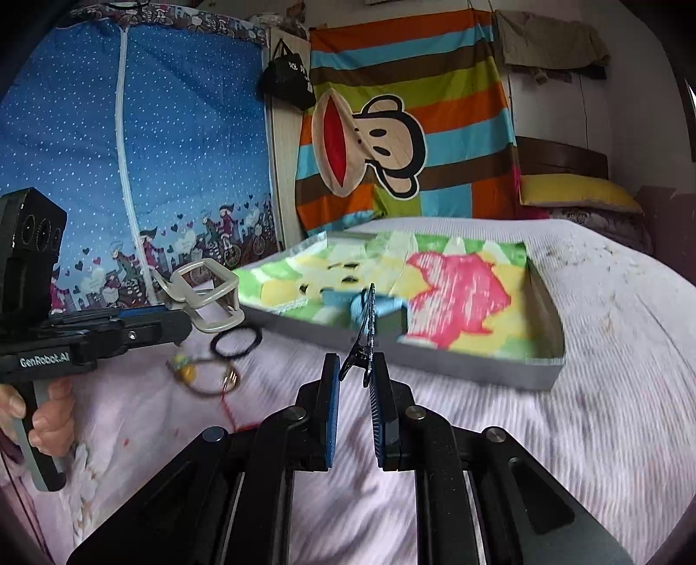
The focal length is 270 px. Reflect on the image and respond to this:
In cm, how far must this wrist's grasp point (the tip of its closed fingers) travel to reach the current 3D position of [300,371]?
10.7

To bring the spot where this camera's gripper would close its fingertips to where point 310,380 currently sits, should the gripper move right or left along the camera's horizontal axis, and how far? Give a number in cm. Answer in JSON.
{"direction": "left", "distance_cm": 3.4}

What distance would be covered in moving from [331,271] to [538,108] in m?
1.708

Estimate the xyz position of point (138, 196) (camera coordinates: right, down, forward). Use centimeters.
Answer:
(-69.0, -31.6, 62.8)

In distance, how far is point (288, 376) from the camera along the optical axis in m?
0.218

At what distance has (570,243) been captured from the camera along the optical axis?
331 mm

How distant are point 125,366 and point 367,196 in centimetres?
128.4

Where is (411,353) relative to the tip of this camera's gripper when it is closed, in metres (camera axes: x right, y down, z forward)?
(0.046, 0.009, 0.065)

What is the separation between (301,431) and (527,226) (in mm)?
532

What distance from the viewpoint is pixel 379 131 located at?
4.406ft

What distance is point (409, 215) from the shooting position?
4.433 ft

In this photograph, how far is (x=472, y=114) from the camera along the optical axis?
3.744 ft

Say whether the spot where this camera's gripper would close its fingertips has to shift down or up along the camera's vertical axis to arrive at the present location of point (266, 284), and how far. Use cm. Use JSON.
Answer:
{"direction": "up", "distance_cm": 4.7}

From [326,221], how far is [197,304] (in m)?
1.340

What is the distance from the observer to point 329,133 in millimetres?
1334

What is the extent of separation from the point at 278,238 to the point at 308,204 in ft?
0.845

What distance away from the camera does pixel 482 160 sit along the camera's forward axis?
1172mm

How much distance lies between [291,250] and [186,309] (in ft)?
0.892

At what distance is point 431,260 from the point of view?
0.375 m

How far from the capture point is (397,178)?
135.1 centimetres

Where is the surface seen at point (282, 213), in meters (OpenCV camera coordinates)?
(-0.374, -0.443, 1.400)

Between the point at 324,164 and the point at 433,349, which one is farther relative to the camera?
the point at 324,164

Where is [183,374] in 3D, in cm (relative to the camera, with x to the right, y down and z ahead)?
(-15.0, 7.4, 19.9)

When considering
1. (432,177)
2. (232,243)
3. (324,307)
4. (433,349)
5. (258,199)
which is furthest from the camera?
(432,177)

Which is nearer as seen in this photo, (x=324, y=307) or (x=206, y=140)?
(x=324, y=307)

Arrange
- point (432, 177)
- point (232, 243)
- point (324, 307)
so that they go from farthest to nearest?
point (432, 177) > point (232, 243) > point (324, 307)

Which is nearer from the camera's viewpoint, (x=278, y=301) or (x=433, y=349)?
(x=433, y=349)
